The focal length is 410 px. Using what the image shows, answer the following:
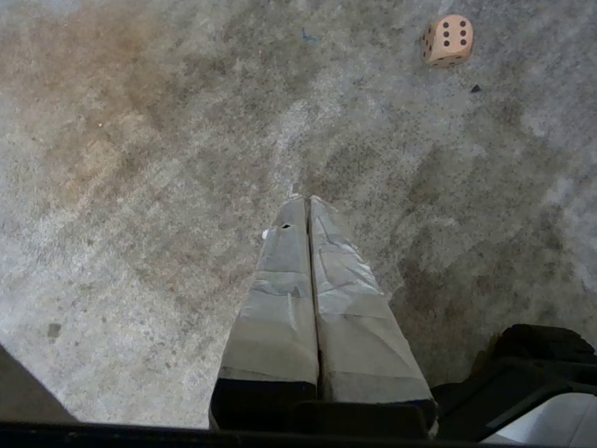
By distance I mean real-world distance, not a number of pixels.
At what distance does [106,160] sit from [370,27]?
0.42m

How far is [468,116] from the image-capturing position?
0.58 metres

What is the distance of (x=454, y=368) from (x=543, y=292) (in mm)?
165

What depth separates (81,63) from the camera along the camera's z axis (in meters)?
0.55

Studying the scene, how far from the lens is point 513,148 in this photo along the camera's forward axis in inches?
23.15

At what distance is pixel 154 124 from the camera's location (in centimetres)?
55.9

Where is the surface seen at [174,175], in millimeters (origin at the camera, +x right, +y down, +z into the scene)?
(-177, -69, 562)

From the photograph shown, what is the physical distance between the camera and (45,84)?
0.55 m

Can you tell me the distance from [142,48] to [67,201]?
242 mm

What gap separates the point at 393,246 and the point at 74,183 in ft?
1.52

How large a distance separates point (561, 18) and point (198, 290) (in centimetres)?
63.4

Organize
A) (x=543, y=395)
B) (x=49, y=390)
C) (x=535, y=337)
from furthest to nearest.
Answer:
1. (x=49, y=390)
2. (x=535, y=337)
3. (x=543, y=395)

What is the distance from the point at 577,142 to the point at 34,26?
78.4 centimetres

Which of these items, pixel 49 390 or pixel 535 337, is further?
pixel 49 390

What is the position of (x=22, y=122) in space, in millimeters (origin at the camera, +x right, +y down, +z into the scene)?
(-397, -146, 548)

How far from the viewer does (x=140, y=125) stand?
558 mm

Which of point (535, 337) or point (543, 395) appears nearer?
point (543, 395)

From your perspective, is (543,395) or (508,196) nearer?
(543,395)

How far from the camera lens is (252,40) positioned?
565 mm

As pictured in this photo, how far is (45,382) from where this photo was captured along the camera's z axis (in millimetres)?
558

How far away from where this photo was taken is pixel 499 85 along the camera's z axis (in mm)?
585

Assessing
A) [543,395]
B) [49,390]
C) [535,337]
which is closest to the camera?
[543,395]

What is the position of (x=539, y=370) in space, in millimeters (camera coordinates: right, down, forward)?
(209, 128, 364)
